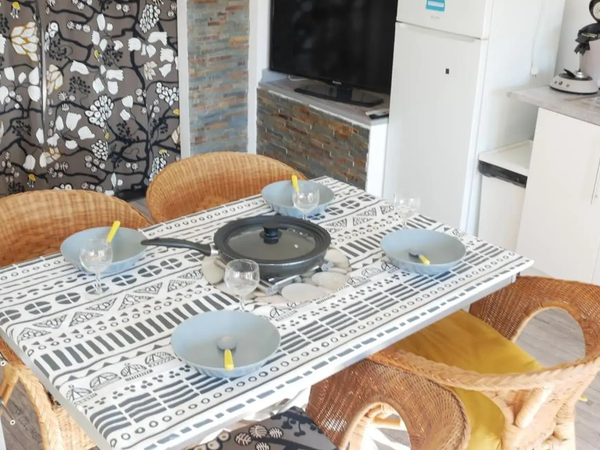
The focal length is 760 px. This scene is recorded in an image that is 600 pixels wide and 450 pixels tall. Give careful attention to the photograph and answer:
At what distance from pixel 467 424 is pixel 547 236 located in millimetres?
1941

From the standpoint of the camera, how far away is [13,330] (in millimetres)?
1690

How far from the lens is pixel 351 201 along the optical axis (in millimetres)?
2425

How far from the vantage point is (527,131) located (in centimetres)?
370

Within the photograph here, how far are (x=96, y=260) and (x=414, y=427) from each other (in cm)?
86

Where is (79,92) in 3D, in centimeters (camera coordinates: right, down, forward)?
(-115, -69, 391)

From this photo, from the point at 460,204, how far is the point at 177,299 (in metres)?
2.11

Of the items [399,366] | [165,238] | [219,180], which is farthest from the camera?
[219,180]

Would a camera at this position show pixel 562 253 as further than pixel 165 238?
Yes

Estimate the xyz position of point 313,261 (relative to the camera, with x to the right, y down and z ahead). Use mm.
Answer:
(34, 93, 1940)

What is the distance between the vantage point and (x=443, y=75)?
350cm

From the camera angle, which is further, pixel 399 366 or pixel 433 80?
pixel 433 80

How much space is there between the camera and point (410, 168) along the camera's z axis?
3.83m

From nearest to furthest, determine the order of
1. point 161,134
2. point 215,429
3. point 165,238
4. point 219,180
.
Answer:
point 215,429, point 165,238, point 219,180, point 161,134

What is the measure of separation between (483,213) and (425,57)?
0.80m

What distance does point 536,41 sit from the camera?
3.51 meters

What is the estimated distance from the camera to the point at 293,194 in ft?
7.64

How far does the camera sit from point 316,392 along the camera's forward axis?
6.56 ft

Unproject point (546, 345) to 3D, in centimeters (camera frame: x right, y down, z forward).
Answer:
(101, 49, 310)

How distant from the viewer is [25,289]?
1851mm

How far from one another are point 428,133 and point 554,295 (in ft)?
5.59

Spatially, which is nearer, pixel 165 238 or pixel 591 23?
pixel 165 238

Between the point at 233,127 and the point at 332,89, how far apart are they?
667 millimetres
